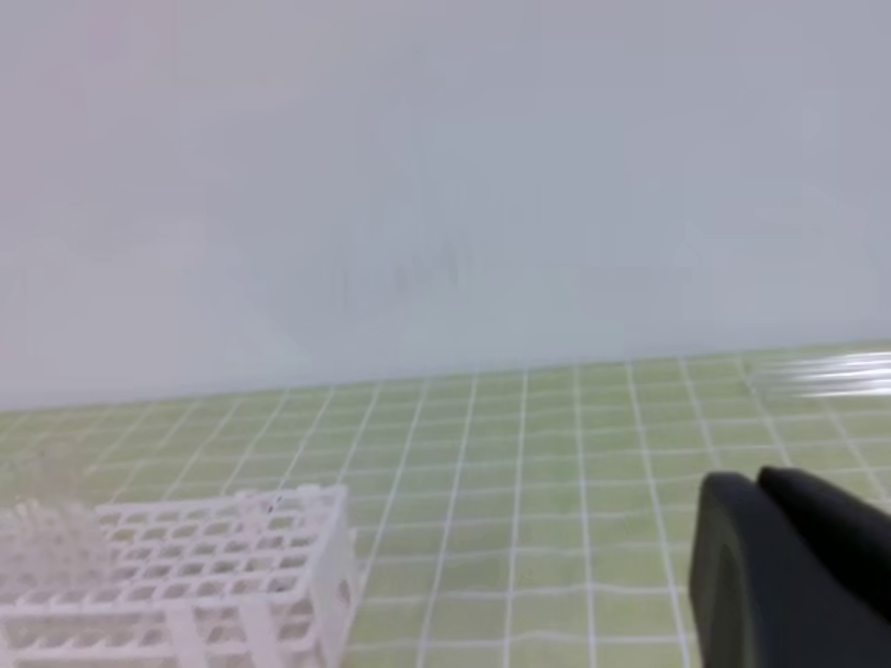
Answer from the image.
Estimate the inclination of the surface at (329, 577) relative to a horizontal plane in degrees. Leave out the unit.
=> 90
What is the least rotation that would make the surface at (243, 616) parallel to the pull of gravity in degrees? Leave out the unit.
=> 4
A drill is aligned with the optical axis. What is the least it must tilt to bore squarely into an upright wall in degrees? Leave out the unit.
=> 20
